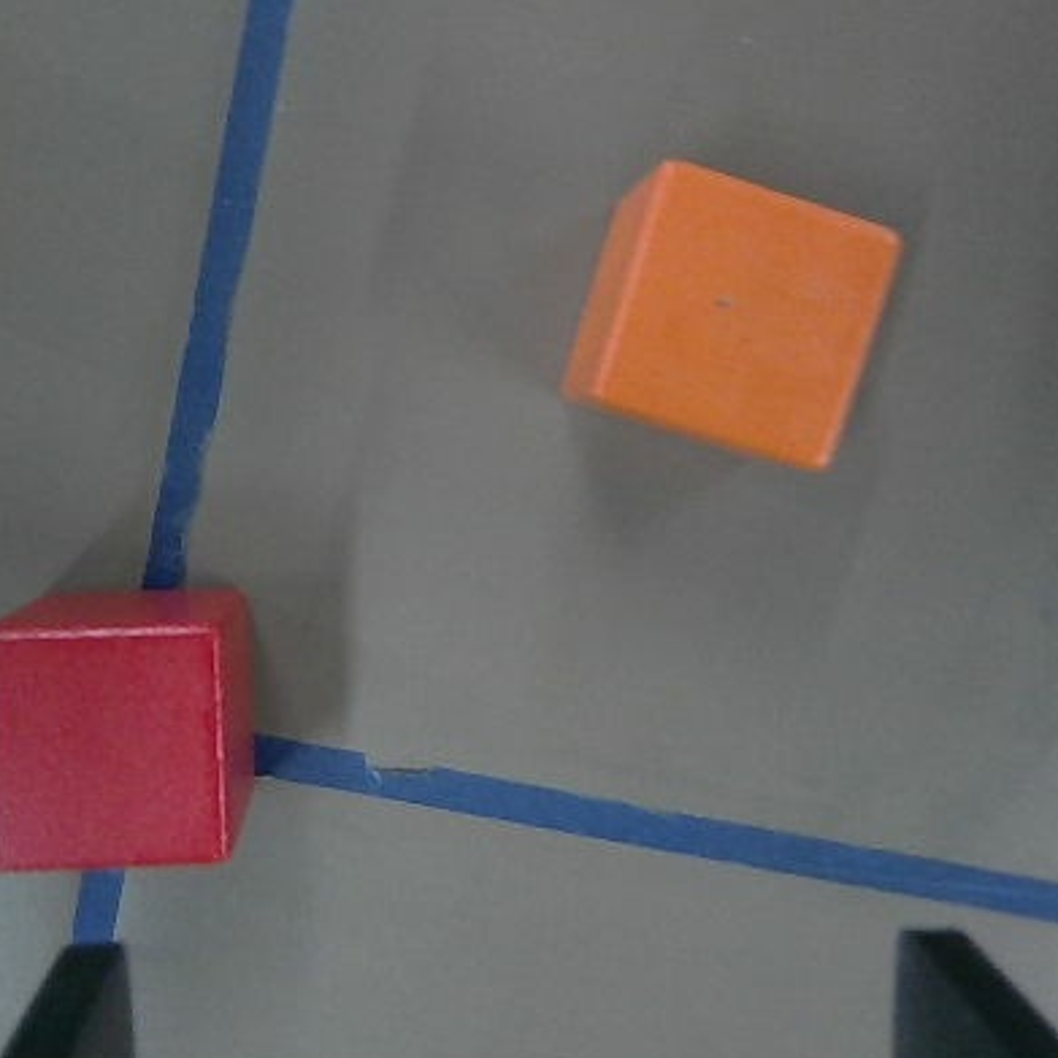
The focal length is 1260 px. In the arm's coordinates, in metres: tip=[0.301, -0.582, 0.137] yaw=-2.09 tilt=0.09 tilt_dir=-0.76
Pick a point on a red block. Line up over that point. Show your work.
Red block: at (115, 694)
Going straight down, the gripper lands at: (451, 743)
Offset right in the picture ≈ -0.068 m
Offset up in the picture ≈ 0.022 m
Picture right, in the arm's axes = (cos(yaw), sin(yaw)) = (cos(-2.09), sin(-2.09)) = (-0.496, -0.868)
Picture up, in the arm's axes = (-sin(yaw), cos(yaw)) = (0.868, -0.496)
Move = offset right × picture right + offset up × picture up = -0.068 × (-0.496, -0.868) + 0.022 × (0.868, -0.496) = (0.053, 0.048) m
Target = tip + move = (0.301, -0.582) + (0.053, 0.048) = (0.354, -0.534) m
Distance to move = √(0.053² + 0.048²) = 0.072 m
Already lined up (within 0.02 m)? 0.072 ≥ 0.02, so no
